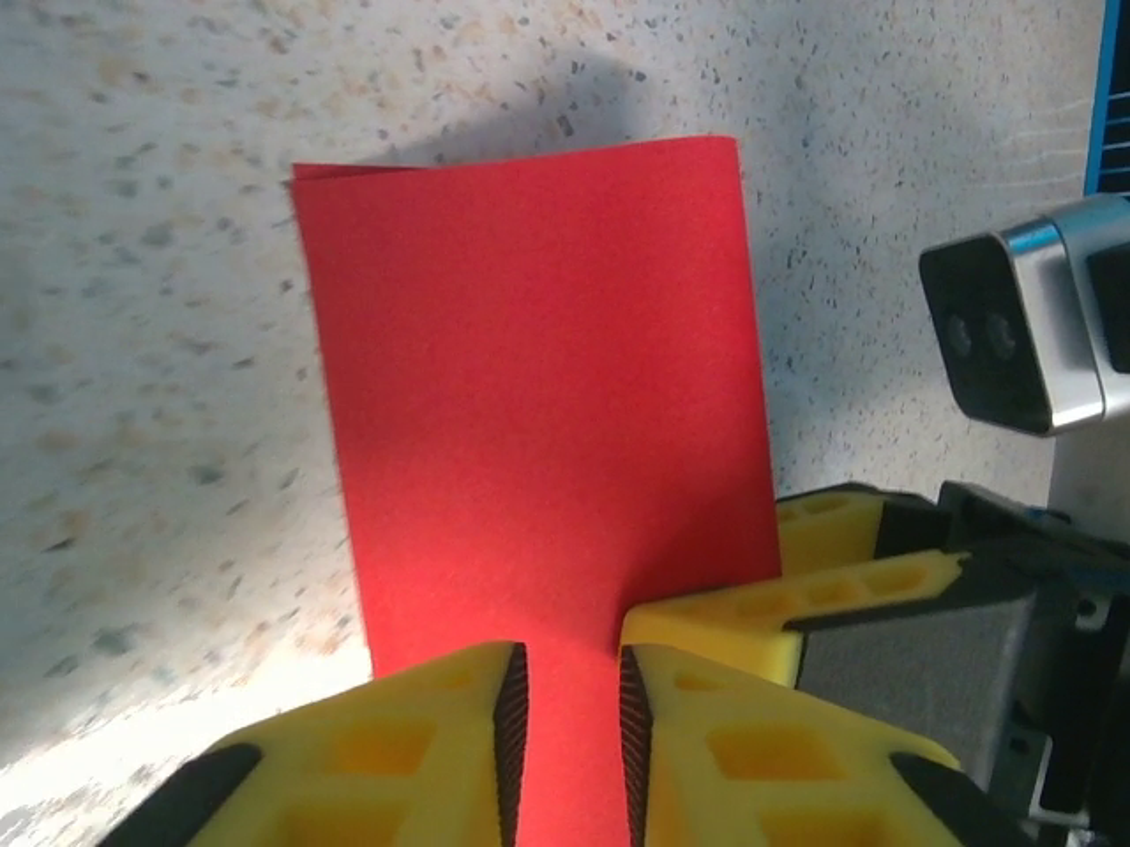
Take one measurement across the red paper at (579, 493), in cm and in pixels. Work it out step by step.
Real span: about 8.4 cm
Edge pixels: (348, 518), (771, 474)
Apparent span = sqrt((771 - 348)^2 + (518 - 474)^2) = 425 px
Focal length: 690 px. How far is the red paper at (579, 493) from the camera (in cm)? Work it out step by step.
Distance from the camera = focal length * real span / apparent span = 690 * 8.4 / 425 = 13.6 cm
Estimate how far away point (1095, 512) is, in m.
0.152
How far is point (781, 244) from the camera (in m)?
0.209
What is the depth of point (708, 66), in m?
0.176
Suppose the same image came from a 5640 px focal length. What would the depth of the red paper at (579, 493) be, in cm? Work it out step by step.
Distance from the camera = focal length * real span / apparent span = 5640 * 8.4 / 425 = 111.5 cm
